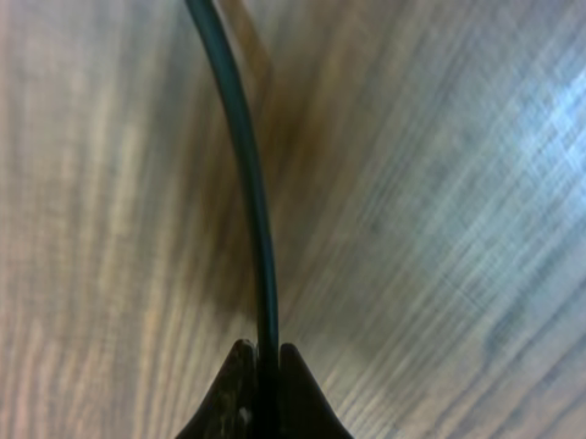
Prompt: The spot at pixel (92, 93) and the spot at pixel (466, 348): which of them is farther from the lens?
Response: The spot at pixel (466, 348).

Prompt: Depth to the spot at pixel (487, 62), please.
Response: 7 centimetres.

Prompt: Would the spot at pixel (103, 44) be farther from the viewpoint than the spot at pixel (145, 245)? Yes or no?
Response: No.

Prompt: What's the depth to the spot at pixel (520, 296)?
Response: 10 centimetres.

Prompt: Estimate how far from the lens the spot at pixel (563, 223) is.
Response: 9 centimetres.

